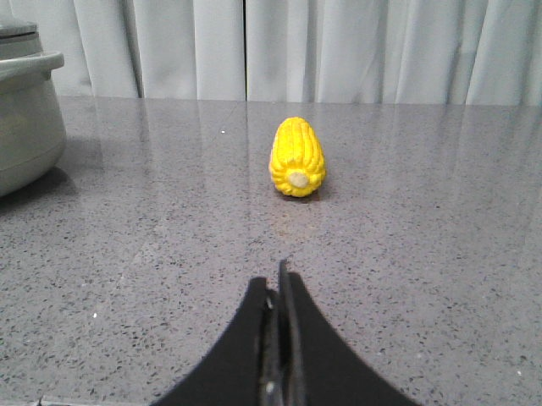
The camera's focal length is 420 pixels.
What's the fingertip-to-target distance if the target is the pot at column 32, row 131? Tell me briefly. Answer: The pot at column 32, row 131 is located 33.5 centimeters from the end effector's fingertips.
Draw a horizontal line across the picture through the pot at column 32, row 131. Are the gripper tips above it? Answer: No.
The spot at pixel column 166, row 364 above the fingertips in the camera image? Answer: No.
